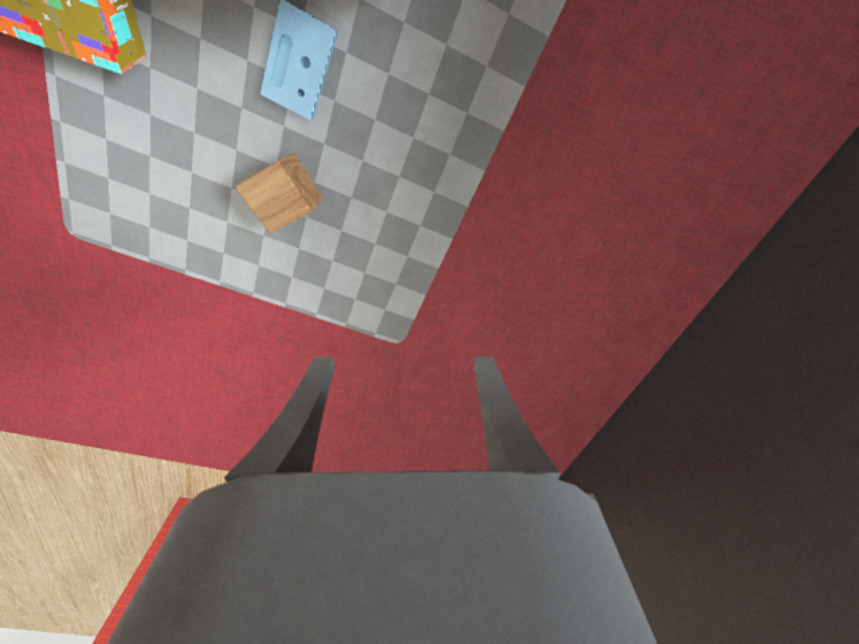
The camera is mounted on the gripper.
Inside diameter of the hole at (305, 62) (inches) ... 0.3 inches
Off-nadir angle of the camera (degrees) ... 33 deg
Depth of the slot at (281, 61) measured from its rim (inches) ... 0.2 inches
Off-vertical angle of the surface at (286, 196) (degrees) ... 90 deg
